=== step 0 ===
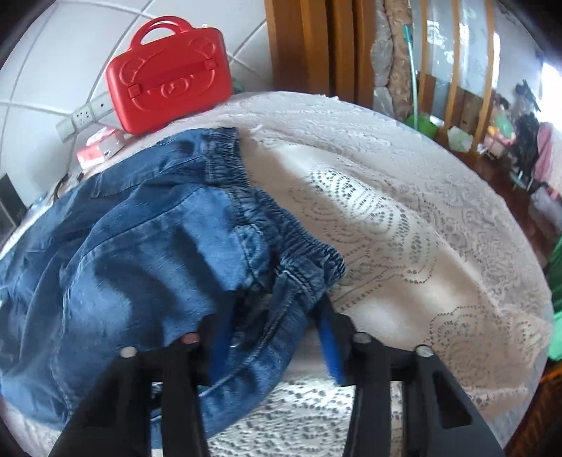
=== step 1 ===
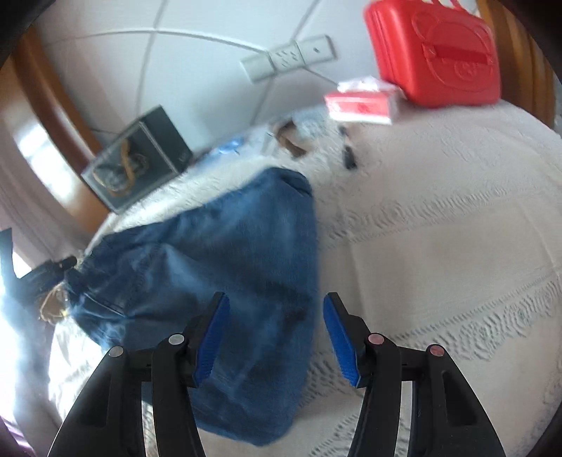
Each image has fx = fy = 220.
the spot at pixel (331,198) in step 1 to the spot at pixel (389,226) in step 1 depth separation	5.0 cm
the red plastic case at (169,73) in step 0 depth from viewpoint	32.8 cm
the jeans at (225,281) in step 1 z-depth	19.8 cm
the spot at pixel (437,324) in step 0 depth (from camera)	10.0 cm
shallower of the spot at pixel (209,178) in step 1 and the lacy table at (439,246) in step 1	The lacy table at (439,246) in step 1
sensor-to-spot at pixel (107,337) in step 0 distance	10.2 cm
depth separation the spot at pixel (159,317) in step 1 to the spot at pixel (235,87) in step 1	32.7 cm
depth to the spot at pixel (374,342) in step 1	7.1 cm
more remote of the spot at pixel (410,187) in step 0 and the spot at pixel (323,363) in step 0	The spot at pixel (410,187) in step 0
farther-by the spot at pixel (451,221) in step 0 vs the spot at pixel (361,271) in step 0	2.0 cm
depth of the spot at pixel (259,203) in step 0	14.4 cm
